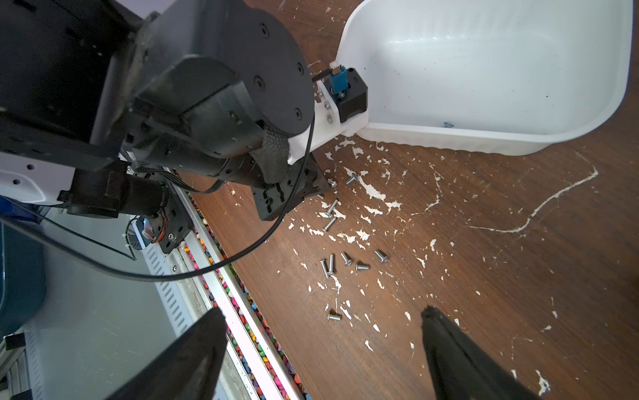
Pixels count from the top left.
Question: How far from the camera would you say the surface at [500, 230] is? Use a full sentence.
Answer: The camera is separated from the surface at [500, 230] by 232 mm.

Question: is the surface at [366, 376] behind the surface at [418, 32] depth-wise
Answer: No

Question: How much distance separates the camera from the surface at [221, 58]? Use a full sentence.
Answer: The surface at [221, 58] sits 88 mm from the camera.

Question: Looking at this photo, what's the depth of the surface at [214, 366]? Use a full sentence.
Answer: Looking through the camera, the surface at [214, 366] is about 90 mm away.

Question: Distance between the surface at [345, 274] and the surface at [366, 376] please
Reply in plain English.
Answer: Straight-line distance, the surface at [345, 274] to the surface at [366, 376]: 103 mm.

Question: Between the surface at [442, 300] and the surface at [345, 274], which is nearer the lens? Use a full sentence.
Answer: Of the surface at [345, 274] and the surface at [442, 300], the shallower in depth is the surface at [442, 300].

